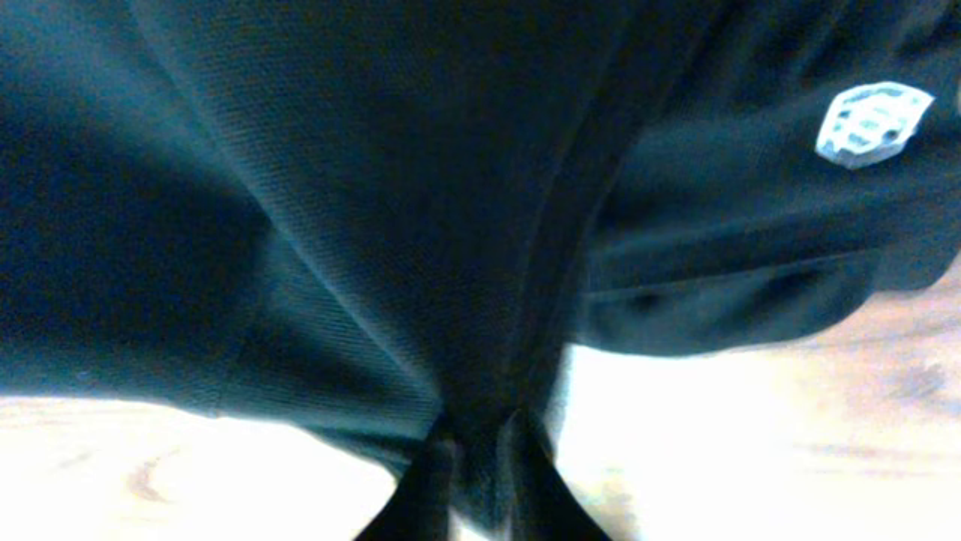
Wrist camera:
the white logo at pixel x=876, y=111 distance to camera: 13.2 centimetres.
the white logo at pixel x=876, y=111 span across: 2.3 centimetres.
